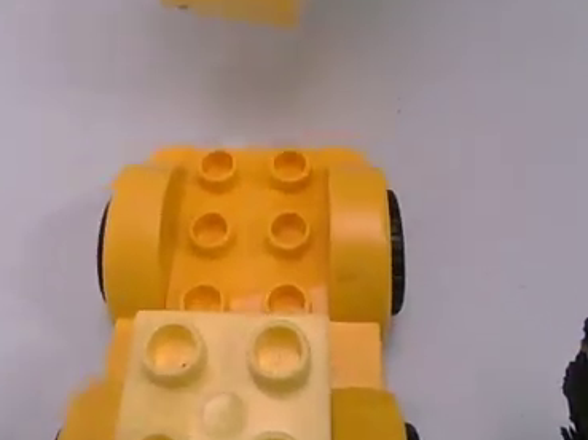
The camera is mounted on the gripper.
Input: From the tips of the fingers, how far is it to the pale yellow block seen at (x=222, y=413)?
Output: About 0.3 in.
